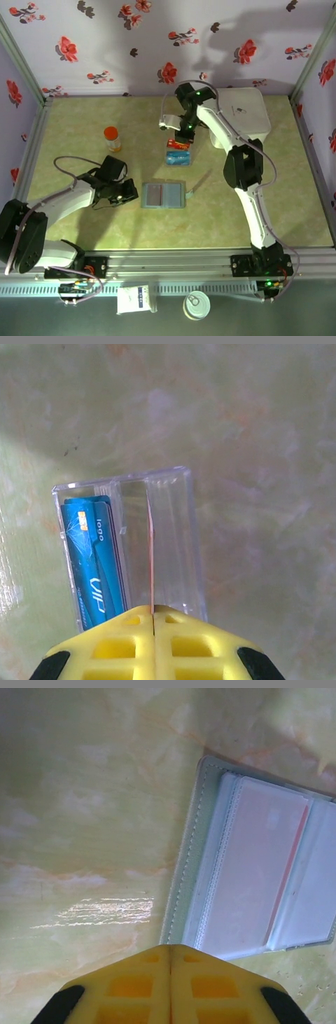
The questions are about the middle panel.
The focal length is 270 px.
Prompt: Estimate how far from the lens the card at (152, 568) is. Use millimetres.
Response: 186 mm.

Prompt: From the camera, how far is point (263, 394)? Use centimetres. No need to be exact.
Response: 18 cm.

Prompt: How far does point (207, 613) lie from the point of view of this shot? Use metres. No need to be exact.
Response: 0.19 m.

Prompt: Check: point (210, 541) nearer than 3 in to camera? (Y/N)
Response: N.

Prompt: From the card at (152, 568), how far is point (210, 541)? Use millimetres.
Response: 43 mm.

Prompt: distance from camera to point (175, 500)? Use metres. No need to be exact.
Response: 0.18 m.

